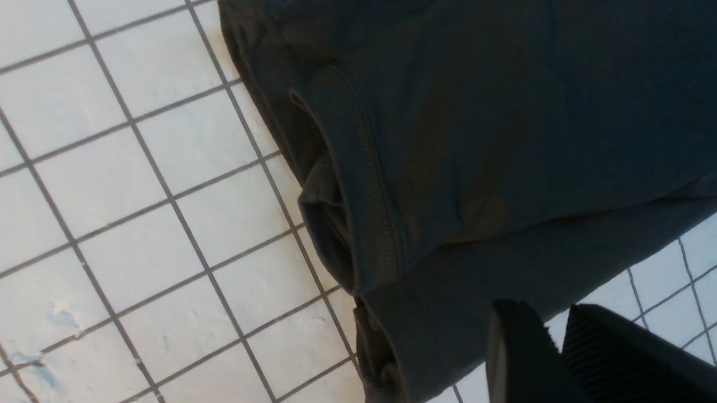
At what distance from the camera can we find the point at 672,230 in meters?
0.301

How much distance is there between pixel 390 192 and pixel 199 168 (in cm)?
9.3

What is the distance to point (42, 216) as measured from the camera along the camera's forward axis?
22.5cm

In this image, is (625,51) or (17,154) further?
(625,51)

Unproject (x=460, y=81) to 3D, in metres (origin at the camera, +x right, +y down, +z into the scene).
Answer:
(0.048, -0.057, 0.243)

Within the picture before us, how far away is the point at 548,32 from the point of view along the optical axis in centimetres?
26.4

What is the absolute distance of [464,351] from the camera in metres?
0.250

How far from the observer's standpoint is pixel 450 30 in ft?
0.806

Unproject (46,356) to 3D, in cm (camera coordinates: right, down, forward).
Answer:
(-14.2, 7.1, 23.1)

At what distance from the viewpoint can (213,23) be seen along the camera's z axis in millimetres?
240

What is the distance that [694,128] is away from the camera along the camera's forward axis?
0.948 feet

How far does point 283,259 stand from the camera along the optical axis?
0.861ft

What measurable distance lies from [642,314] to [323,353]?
8.70 inches

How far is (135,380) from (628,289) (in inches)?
11.89

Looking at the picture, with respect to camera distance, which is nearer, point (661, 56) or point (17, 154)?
point (17, 154)

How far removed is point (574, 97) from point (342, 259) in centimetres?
14.5

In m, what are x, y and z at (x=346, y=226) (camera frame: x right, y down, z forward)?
(-0.006, 0.012, 0.243)

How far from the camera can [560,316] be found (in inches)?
12.57

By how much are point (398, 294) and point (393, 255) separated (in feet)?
0.091

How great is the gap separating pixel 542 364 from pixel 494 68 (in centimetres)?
18.8
